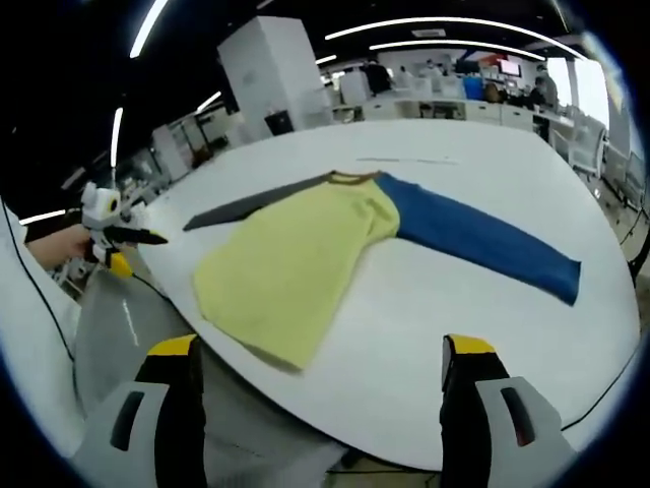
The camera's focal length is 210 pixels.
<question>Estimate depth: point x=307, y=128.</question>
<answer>about 276.4 cm</answer>
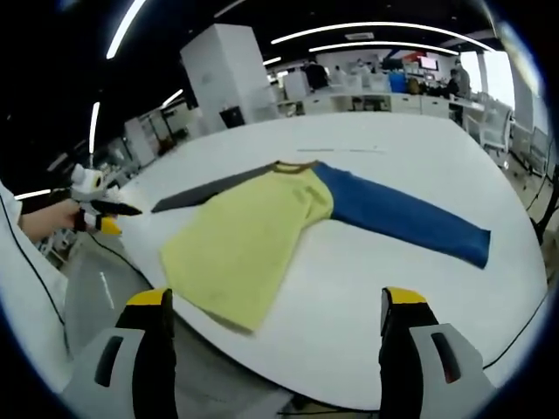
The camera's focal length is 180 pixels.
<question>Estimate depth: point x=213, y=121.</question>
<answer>about 303.0 cm</answer>
